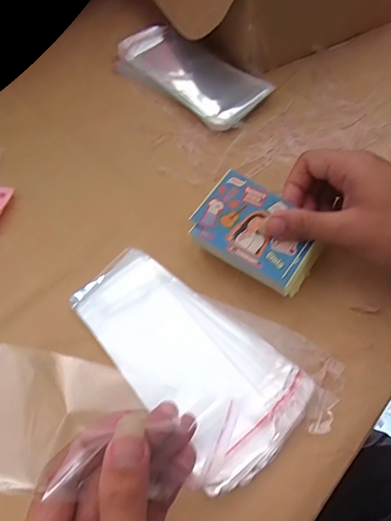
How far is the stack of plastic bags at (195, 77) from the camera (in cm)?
45.9
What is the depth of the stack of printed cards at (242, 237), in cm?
33.7
